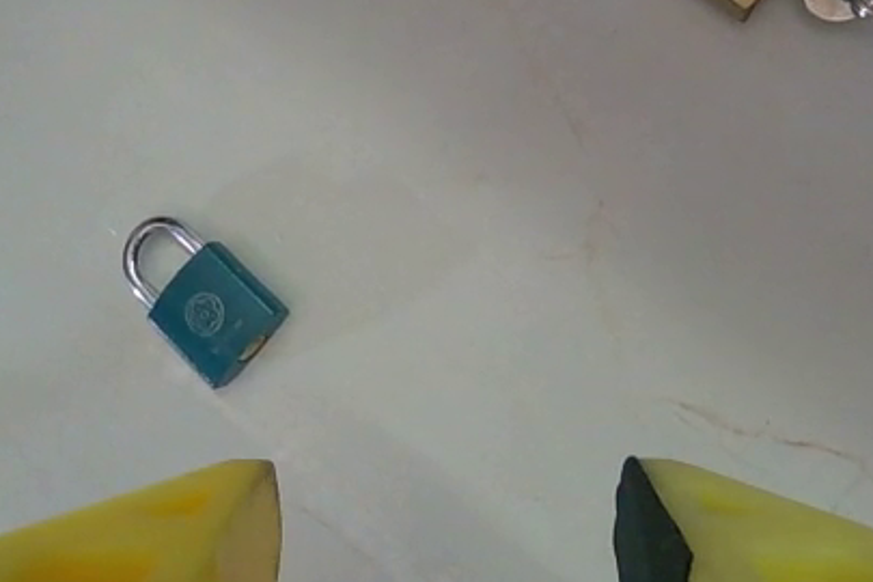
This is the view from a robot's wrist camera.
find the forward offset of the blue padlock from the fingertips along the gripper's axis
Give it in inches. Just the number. 3.6
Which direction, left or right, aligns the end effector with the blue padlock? left
